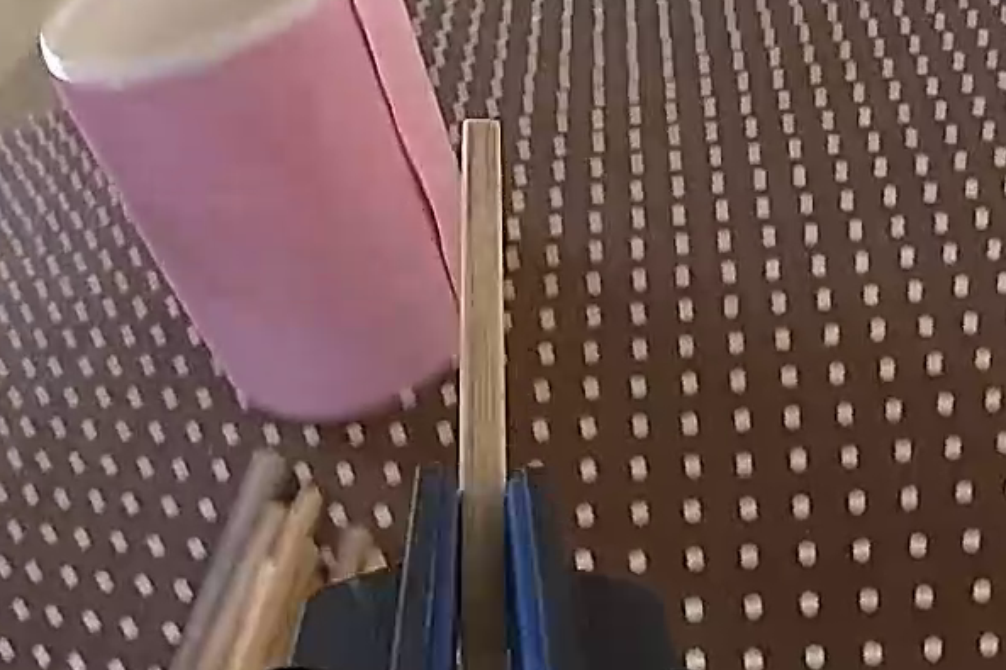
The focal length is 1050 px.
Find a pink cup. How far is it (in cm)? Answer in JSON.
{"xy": [245, 78], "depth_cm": 20.1}
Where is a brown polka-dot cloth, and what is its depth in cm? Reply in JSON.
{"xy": [981, 392], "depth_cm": 22.2}
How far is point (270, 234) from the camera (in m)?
0.23
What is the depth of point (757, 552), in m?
0.21
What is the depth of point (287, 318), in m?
0.24
